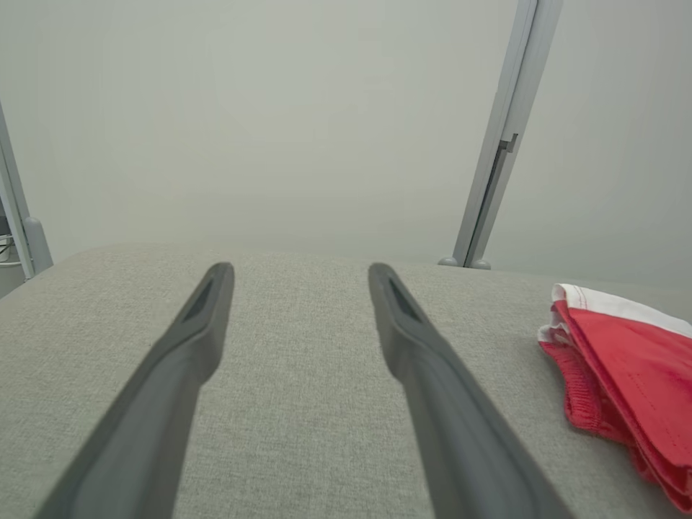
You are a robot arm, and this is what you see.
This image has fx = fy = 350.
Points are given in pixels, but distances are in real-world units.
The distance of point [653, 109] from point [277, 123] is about sixty-eight centimetres.
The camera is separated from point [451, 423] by six centimetres.
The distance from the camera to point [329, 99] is sixty-five centimetres.
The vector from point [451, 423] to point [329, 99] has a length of sixty-eight centimetres.
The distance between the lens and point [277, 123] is sixty-eight centimetres.
